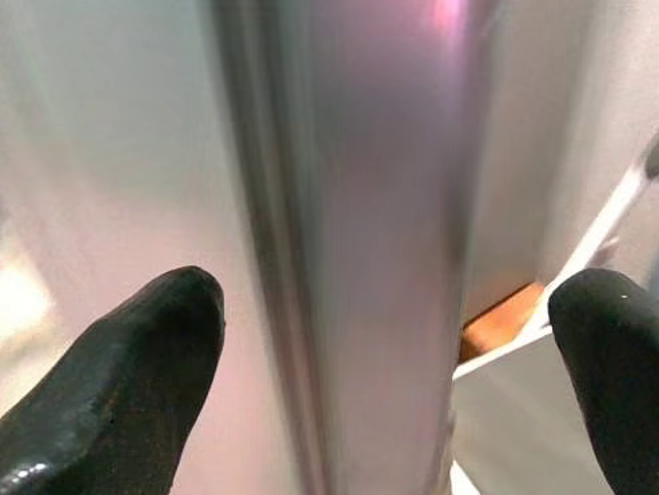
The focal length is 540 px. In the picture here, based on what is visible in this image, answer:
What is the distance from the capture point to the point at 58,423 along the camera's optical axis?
0.195ft

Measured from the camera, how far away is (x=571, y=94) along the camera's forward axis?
0.79 m

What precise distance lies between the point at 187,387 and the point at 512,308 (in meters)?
0.93

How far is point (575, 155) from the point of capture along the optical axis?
860 mm

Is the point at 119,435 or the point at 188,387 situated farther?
the point at 188,387

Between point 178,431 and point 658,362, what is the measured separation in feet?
0.23

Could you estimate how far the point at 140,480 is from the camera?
6.9 cm

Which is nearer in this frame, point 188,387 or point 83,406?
point 83,406

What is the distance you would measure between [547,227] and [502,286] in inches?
5.03

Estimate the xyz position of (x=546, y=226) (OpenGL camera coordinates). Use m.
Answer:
(0.369, 0.036, -0.909)

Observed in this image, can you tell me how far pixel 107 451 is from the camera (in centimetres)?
6.1

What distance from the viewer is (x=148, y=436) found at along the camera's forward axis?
7.0 cm

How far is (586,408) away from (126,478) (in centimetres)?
7.2

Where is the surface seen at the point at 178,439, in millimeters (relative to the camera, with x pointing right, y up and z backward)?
(-23, -29, -83)

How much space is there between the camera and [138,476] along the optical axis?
68 millimetres

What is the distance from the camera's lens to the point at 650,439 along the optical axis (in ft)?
0.23

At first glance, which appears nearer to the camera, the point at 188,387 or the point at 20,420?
the point at 20,420

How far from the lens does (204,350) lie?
9.6 centimetres

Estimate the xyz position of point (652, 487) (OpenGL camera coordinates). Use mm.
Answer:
(43, -32, -70)
